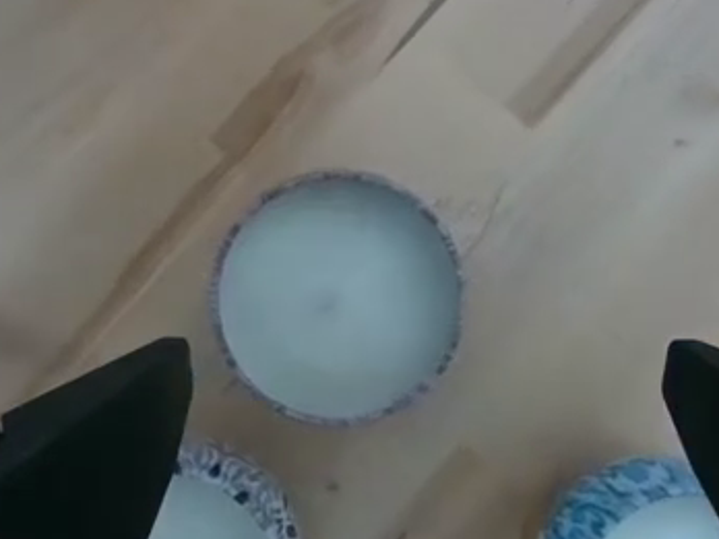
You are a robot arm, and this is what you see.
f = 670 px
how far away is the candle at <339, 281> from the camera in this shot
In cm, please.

16.1 cm

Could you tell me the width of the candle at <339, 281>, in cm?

5.9 cm

